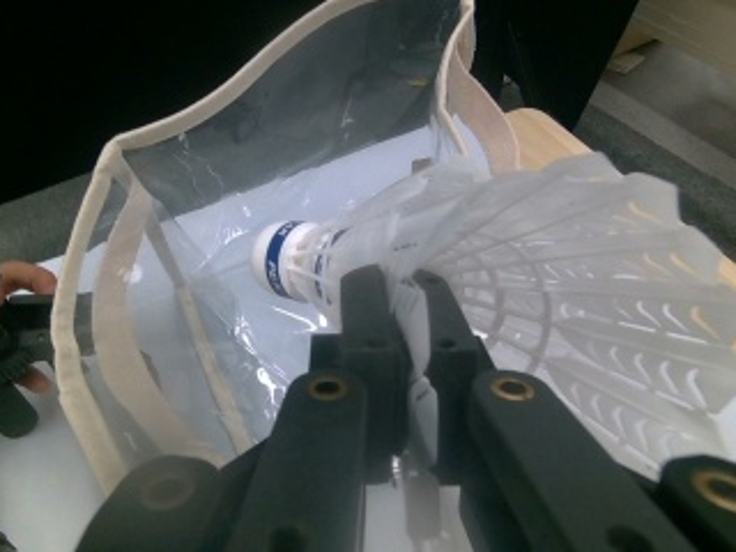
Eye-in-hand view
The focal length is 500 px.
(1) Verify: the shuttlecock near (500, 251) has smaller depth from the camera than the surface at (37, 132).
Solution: yes
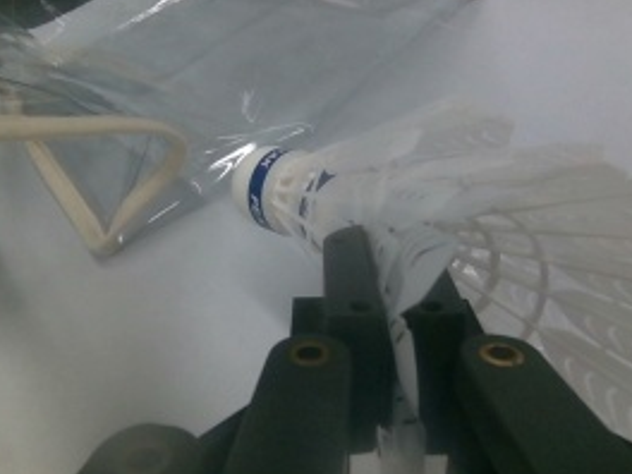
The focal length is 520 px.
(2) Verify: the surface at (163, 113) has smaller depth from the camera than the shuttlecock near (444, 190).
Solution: no
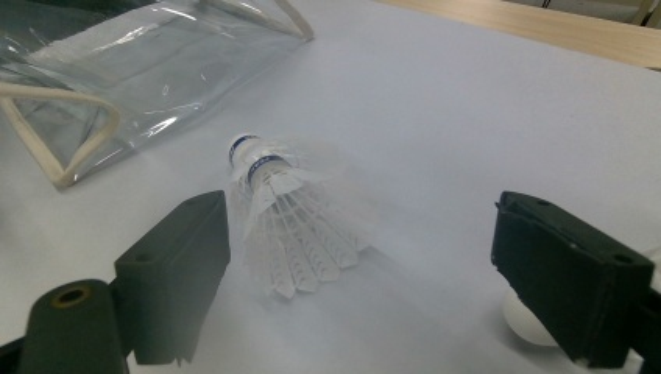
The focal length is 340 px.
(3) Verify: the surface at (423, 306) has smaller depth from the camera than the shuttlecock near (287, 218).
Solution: yes
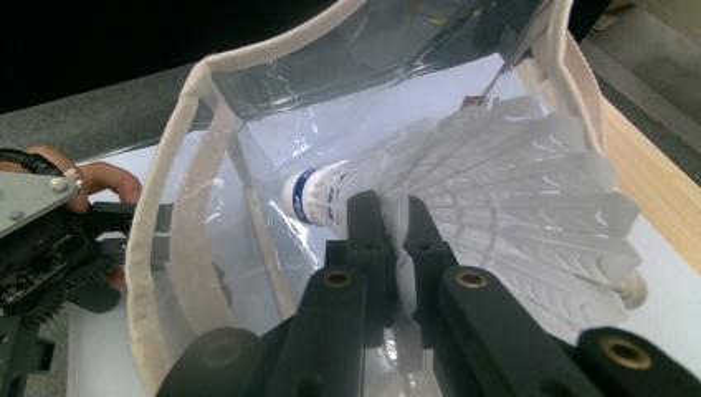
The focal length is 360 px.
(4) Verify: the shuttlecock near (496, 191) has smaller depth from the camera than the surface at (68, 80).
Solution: yes
